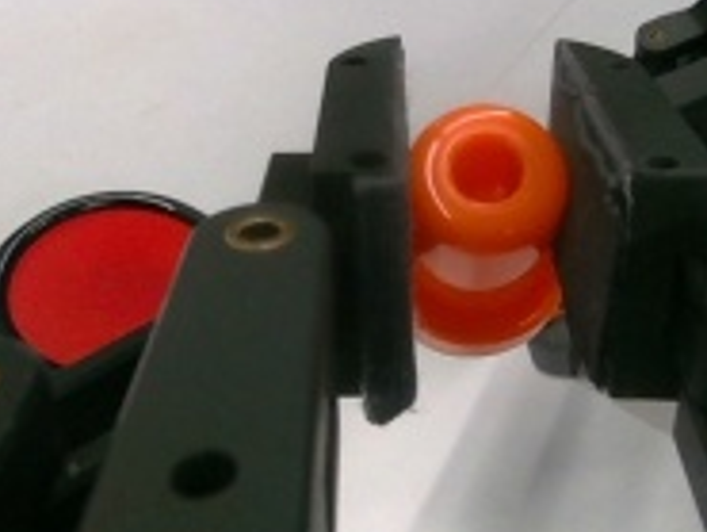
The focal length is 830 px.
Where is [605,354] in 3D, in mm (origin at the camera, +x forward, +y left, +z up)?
(88, -27, -9)

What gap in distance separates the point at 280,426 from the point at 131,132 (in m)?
0.242

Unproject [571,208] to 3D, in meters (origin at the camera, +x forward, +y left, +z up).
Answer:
(0.098, -0.026, 0.007)

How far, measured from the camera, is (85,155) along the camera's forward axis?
0.272 metres

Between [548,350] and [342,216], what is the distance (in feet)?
0.335

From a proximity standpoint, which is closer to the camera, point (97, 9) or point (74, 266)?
point (74, 266)

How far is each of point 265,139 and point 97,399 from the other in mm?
221

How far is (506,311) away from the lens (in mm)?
105

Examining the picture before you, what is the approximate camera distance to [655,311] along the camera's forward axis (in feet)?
0.278

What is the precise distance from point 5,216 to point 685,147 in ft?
0.711

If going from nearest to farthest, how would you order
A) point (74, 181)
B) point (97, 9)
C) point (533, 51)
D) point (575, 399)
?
point (575, 399) → point (74, 181) → point (97, 9) → point (533, 51)

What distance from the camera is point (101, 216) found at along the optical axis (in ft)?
0.792

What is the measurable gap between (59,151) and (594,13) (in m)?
0.254

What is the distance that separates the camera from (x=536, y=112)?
328 mm

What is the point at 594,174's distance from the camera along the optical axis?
8.9 centimetres

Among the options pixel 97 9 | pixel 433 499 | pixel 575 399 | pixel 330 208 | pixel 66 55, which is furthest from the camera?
pixel 97 9

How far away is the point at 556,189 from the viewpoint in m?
0.098

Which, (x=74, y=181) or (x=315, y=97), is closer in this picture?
(x=74, y=181)

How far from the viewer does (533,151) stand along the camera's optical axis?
0.099 meters

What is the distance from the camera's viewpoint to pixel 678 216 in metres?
0.080

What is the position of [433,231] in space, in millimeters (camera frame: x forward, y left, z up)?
(99, -10, 4)

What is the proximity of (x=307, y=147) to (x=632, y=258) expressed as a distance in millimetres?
218
